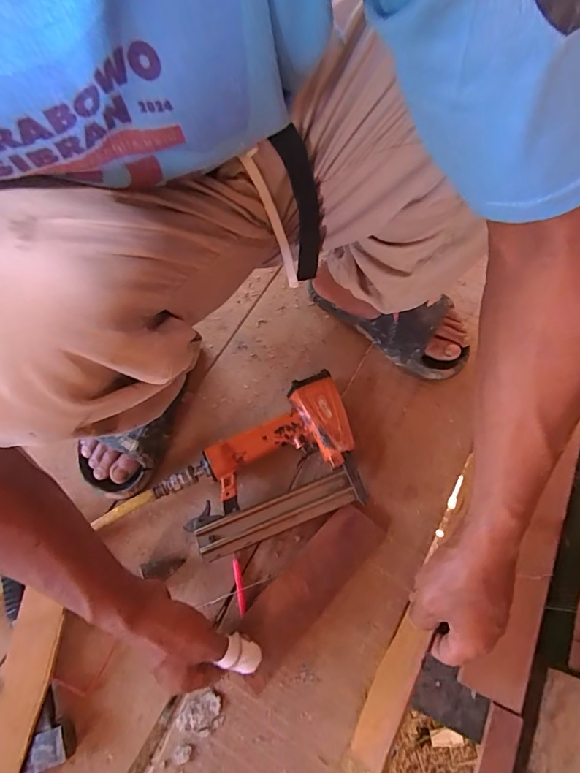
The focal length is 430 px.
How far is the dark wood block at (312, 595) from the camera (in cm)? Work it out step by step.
Edges: (374, 521), (244, 681)
True size across the line of sight ~ 24.2 cm
Apparent size = sqrt((374 - 244)**2 + (681 - 521)**2) = 206 px
Depth = focal length * true size / apparent size = 430 * 24.2 / 206 = 50.5 cm
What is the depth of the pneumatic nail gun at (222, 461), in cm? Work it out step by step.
Edges: (155, 498), (349, 422)
True size across the line of sight ~ 26.8 cm
Apparent size = sqrt((349 - 155)**2 + (498 - 422)**2) = 208 px
Depth = focal length * true size / apparent size = 430 * 26.8 / 208 = 55.4 cm
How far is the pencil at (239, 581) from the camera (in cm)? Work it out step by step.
Edges: (234, 554), (243, 616)
True size across the line of sight ~ 7.6 cm
Apparent size = sqrt((243 - 234)**2 + (616 - 554)**2) = 63 px
Depth = focal length * true size / apparent size = 430 * 7.6 / 63 = 51.9 cm
